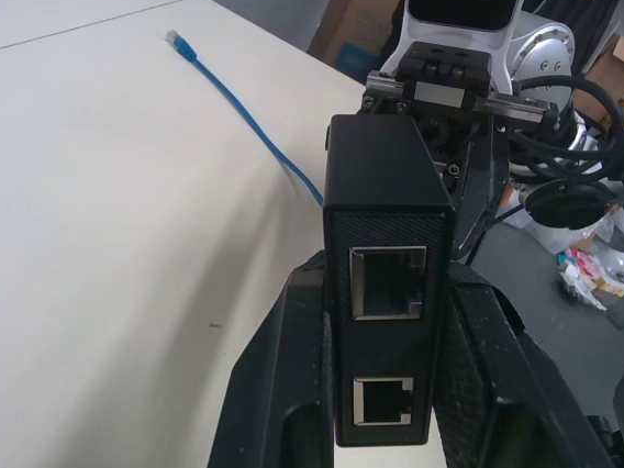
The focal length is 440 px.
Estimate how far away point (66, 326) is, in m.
0.20
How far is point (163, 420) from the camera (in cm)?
18.8
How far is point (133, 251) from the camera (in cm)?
24.4
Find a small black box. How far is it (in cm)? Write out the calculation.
Location: (388, 208)
Edge pixels: (326, 280), (445, 280)
Size in the image = 445 - 326 = 119 px
Real size ~ 2.0 cm
Distance = focal length * real size / size in the image = 440 * 2.0 / 119 = 7.4 cm
